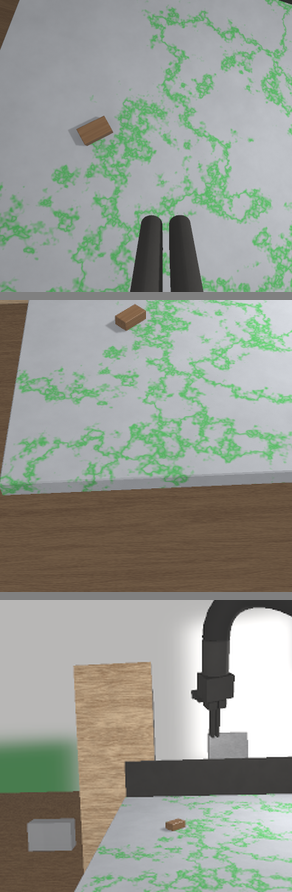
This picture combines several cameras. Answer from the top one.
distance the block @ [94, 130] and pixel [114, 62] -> 143 millimeters
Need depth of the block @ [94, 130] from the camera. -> 350 millimeters
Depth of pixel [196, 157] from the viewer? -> 374 millimeters
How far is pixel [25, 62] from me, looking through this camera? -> 381 millimeters
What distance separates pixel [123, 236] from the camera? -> 347 millimeters
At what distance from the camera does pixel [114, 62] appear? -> 391 millimeters
